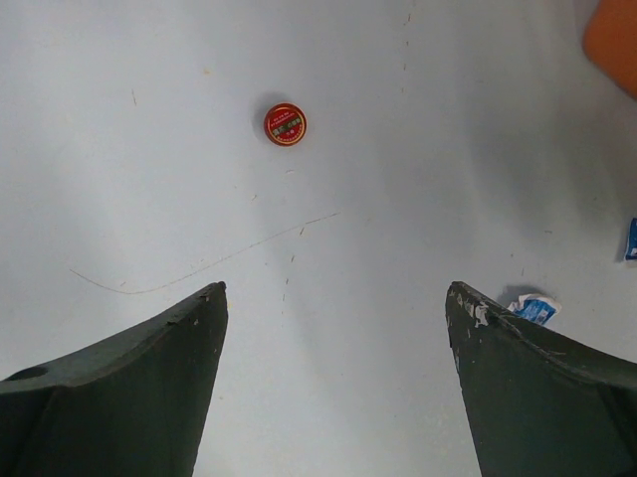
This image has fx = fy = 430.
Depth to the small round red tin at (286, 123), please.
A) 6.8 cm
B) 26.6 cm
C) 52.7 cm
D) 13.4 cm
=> B
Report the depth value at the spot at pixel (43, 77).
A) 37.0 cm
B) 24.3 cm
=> B
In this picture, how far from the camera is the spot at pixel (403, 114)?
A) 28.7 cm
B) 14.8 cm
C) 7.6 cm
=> A
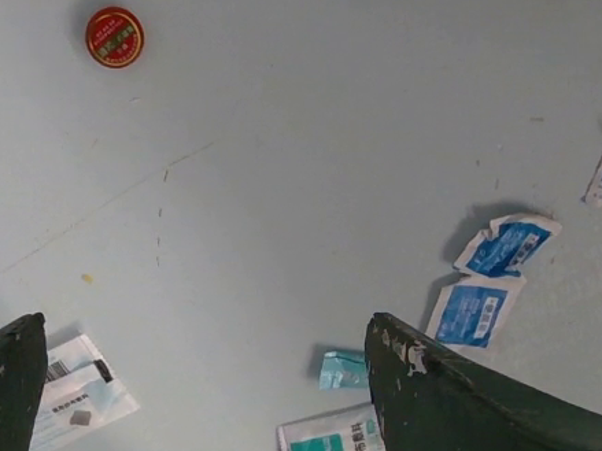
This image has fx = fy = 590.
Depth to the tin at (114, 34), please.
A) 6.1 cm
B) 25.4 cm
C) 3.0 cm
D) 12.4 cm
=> B
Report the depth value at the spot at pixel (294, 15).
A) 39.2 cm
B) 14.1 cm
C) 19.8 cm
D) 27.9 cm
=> D
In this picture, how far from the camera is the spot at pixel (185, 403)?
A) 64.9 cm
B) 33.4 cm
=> B
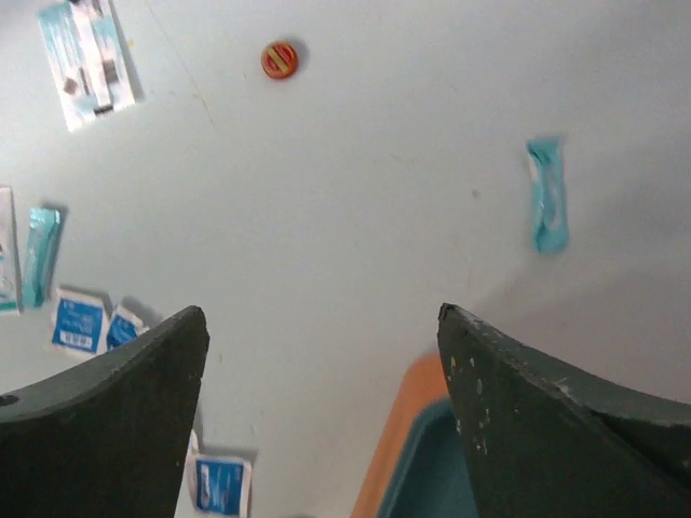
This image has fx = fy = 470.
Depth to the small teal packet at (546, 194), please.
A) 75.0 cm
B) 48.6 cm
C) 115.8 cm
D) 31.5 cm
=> D
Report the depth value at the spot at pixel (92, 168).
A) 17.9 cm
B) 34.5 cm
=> B
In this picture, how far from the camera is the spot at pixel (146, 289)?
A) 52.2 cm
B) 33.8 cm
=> B
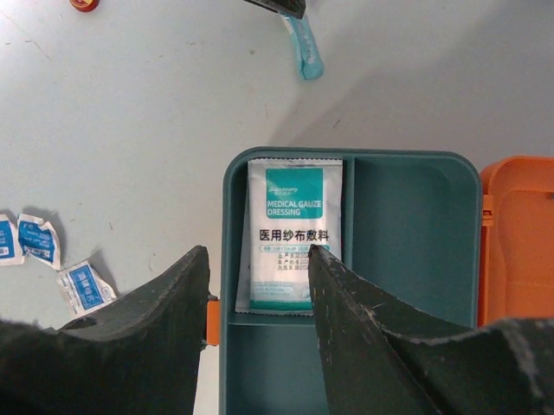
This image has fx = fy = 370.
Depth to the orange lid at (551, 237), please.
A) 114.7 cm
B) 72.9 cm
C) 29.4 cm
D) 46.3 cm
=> C
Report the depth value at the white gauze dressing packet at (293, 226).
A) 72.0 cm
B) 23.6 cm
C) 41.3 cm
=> B
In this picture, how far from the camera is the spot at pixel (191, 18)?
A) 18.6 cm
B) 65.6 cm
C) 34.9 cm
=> C
